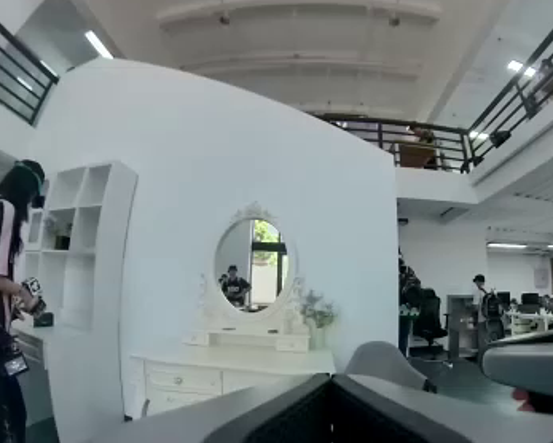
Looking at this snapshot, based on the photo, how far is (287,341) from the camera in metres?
1.171

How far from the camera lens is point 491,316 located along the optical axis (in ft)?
7.323

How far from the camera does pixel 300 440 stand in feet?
0.227

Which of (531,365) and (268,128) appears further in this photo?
(268,128)

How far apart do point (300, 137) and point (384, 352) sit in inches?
54.11

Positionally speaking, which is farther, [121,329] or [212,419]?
[121,329]

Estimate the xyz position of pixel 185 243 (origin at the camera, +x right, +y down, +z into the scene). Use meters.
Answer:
(-0.563, 0.123, 1.496)

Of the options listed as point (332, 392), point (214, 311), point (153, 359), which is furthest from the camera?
point (214, 311)

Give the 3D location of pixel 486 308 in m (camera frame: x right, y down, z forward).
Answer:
(2.773, 1.102, 2.300)

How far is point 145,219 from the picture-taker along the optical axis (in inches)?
62.43

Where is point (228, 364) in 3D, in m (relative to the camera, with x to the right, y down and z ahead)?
(-0.230, 0.610, 0.952)

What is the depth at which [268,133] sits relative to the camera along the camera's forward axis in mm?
1537

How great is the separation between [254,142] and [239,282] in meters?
0.869

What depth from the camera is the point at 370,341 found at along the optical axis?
3.715 ft

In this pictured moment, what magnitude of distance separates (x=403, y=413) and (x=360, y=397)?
0.058 ft

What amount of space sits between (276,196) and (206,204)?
0.441m

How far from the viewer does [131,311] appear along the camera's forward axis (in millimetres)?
1444

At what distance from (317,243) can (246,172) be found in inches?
24.26

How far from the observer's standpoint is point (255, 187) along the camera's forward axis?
1.488 metres

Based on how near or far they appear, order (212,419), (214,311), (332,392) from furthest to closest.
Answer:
1. (214,311)
2. (332,392)
3. (212,419)

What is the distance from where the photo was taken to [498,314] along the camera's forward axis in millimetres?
2206

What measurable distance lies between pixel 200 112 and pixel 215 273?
3.558 feet

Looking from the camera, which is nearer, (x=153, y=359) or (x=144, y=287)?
(x=153, y=359)
